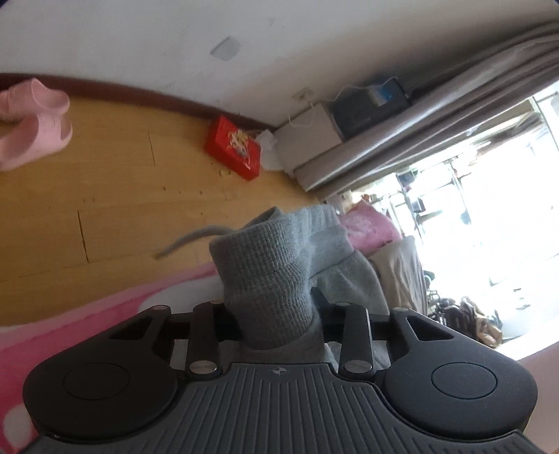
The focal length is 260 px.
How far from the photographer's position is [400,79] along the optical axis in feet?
3.64

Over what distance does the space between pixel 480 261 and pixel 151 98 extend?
11.175 feet

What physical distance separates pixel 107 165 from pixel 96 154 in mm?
45

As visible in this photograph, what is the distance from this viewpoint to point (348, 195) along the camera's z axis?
2.00 meters

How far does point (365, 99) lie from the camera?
46.83 inches

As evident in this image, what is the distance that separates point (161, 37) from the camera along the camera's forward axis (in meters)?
0.57

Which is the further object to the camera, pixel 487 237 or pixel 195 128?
pixel 487 237

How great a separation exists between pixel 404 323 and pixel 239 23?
36.59 inches

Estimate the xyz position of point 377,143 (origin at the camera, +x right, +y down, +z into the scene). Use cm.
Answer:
(47.9, -45.1, 121.2)

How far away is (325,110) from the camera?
1261mm

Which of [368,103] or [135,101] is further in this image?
[368,103]

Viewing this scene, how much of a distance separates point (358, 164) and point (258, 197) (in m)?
0.66

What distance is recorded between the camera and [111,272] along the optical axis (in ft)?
1.69

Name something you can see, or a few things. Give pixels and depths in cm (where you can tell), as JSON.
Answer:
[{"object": "curtain", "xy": [437, 115], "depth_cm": 111.8}, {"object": "grey knit garment", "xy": [266, 265]}, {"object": "beige garment", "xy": [398, 272]}, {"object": "wooden floor", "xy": [122, 196], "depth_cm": 60.3}, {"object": "pink bed cover", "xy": [87, 314]}, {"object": "white cabinet", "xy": [307, 140], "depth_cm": 132.0}]

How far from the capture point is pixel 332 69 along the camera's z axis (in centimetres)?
102.4

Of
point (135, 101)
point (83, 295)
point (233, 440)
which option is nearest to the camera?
point (233, 440)

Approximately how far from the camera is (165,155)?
76.5 centimetres

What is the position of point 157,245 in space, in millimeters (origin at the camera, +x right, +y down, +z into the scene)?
(-330, 33, 648)
